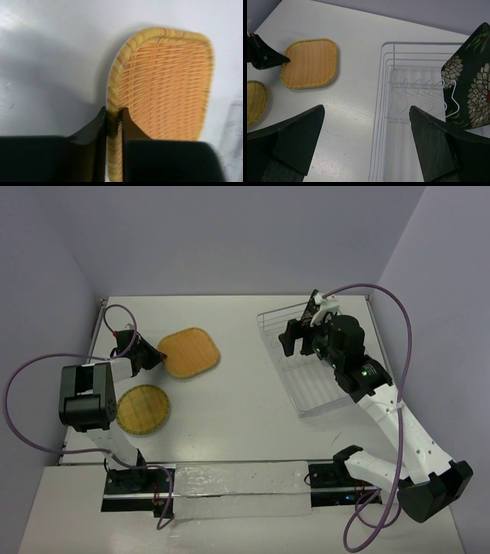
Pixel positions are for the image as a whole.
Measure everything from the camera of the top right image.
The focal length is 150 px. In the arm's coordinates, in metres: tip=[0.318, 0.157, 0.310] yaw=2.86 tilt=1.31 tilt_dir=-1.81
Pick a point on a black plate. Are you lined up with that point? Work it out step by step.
Black plate: at (471, 94)
Spot straight below the gripper: (385, 140)
Gap right in the image ≈ 0.198 m
Gap up in the image ≈ 0.082 m
Image right, in the arm's axes = (cos(yaw), sin(yaw)) = (cos(2.86), sin(2.86)) = (-0.961, 0.278)
Image up, in the arm's axes = (-sin(yaw), cos(yaw)) = (-0.278, -0.961)
Move = gap right × image right + gap up × image up = 0.198 × (-0.961, 0.278) + 0.082 × (-0.278, -0.961) = (-0.213, -0.024) m
New position = tip + move = (0.318, 0.157) + (-0.213, -0.024) = (0.105, 0.133) m
Distance to move = √((-0.213)² + (-0.024)²) = 0.214 m
Lined up (within 0.02 m)? 0.214 ≥ 0.02, so no
